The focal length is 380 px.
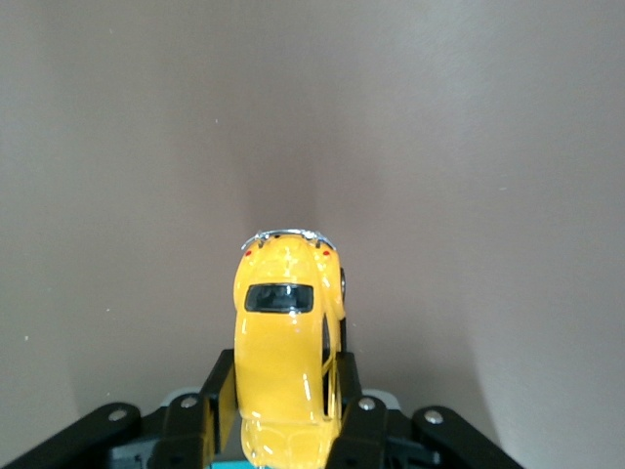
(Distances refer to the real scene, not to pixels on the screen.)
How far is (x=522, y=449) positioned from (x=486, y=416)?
0.030m

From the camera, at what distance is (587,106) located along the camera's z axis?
22.5 cm

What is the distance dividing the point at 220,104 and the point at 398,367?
0.227 m

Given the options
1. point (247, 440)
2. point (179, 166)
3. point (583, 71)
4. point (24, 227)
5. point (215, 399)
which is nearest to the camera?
point (215, 399)

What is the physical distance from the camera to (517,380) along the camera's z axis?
243 millimetres

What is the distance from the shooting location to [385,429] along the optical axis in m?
0.106

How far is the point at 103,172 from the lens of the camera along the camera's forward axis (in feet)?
0.988

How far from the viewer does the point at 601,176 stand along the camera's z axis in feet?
0.740

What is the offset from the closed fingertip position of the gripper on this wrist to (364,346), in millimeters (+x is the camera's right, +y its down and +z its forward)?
(46, 17, 100)

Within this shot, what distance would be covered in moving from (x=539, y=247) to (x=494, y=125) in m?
0.082

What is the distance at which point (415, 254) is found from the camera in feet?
0.828

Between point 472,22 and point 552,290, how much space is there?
0.176 metres

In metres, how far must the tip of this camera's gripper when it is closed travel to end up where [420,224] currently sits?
0.136

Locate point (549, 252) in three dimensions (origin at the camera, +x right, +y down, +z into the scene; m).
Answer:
(0.147, 0.010, 0.235)

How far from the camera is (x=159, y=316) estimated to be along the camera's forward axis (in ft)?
0.979

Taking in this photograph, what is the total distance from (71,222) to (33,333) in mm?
108

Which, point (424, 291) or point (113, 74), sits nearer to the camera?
point (424, 291)

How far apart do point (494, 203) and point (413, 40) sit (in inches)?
4.64

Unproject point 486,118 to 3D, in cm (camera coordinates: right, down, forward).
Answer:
(10.9, -7.4, 23.7)

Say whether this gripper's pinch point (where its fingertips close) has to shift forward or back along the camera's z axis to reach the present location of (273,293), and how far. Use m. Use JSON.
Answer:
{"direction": "back", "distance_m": 0.021}

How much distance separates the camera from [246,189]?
0.275m

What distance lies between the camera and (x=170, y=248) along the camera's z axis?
29.2 centimetres

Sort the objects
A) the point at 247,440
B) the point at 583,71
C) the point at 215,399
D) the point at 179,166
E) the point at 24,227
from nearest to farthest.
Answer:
the point at 215,399 → the point at 247,440 → the point at 583,71 → the point at 179,166 → the point at 24,227

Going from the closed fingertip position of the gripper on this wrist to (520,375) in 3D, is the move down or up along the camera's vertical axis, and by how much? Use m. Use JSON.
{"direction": "down", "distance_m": 0.031}

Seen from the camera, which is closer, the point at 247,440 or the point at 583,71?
the point at 247,440

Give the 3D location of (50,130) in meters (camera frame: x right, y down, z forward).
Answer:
(-0.219, -0.087, 0.309)

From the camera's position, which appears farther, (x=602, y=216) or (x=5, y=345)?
(x=5, y=345)
